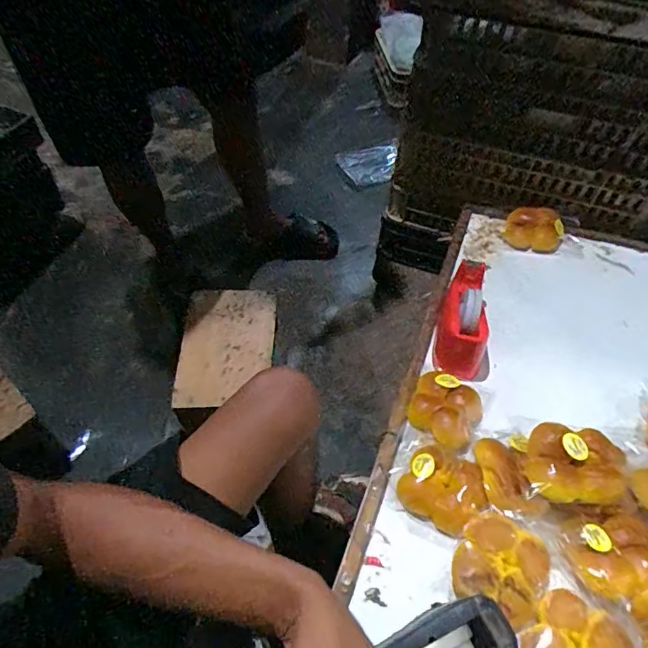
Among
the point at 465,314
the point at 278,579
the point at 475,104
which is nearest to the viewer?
the point at 278,579

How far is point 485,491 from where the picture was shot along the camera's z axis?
2.109ft

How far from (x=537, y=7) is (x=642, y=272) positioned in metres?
0.530

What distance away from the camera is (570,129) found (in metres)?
0.898

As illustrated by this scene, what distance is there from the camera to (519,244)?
99.7cm

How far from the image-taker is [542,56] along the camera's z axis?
0.815 meters

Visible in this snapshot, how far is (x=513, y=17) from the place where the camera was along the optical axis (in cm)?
77.2

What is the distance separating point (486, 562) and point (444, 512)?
0.077m

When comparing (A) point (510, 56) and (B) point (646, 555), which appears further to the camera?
(A) point (510, 56)

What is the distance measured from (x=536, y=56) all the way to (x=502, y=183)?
0.811 ft

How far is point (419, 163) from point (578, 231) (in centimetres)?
36.1

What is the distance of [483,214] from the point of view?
41.08 inches

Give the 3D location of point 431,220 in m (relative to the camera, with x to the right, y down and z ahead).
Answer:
(0.263, -0.252, 1.169)

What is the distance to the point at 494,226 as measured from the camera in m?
1.027

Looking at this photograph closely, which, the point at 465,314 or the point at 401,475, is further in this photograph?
the point at 465,314

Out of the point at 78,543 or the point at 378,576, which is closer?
the point at 78,543

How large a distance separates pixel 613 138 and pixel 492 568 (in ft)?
2.555

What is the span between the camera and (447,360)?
0.778 meters

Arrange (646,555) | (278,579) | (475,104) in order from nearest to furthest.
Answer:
(278,579), (646,555), (475,104)

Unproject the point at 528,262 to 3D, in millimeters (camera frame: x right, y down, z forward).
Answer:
(415, -126, 976)

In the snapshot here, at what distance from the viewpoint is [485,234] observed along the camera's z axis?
1024 millimetres

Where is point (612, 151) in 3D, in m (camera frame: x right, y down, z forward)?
(0.538, -0.322, 0.895)

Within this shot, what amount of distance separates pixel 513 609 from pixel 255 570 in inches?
14.60
